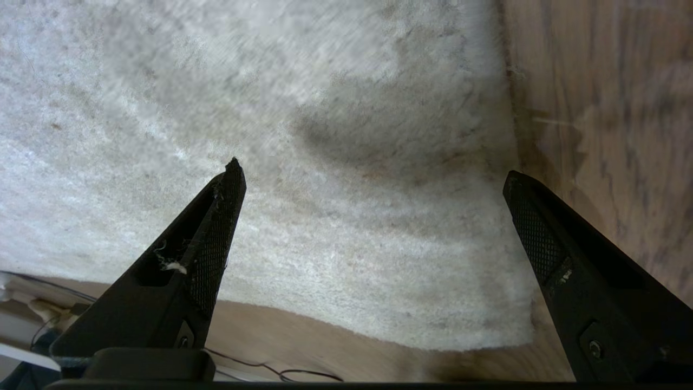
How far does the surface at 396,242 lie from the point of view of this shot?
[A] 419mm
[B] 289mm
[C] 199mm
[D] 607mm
C
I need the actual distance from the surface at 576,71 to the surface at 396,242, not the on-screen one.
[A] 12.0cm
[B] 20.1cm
A
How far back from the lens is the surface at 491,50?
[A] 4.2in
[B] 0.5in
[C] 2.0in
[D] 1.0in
A
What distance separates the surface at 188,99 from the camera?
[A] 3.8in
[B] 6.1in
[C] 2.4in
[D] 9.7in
B
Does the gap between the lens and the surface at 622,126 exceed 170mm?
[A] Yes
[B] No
B
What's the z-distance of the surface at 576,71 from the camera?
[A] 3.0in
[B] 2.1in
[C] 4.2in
C
